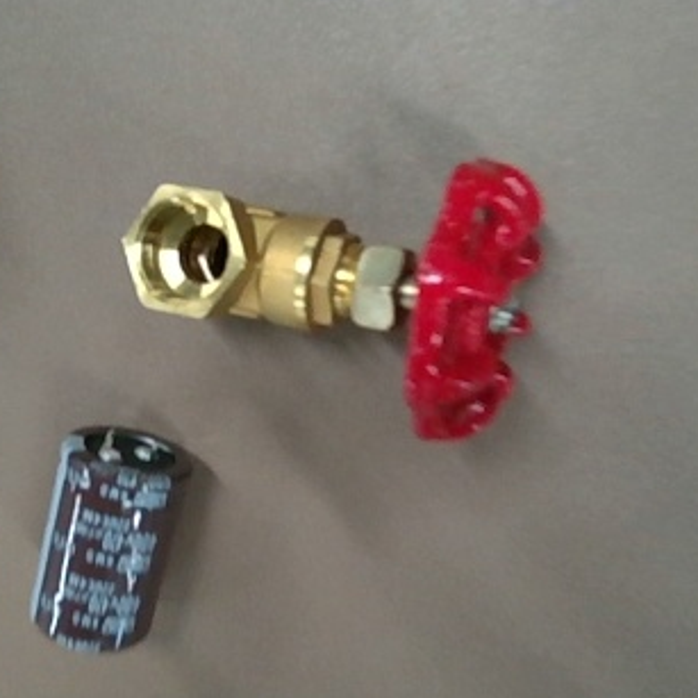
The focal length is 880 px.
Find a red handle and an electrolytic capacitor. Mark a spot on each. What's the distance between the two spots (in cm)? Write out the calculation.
Red handle: pixel (480, 251), depth ≈ 14.9 cm
Electrolytic capacitor: pixel (123, 478), depth ≈ 19.2 cm
Difference in the image plane ≈ 7.9 cm
Depth difference = 19.2 - 14.9 = 4.3 cm
Distance = sqrt(difference in the image plane^2 + depth difference^2) = sqrt(7.9^2 + 4.3^2) = 9.0 cm
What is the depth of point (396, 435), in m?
0.201
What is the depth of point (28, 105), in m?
0.206
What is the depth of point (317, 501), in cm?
21.0
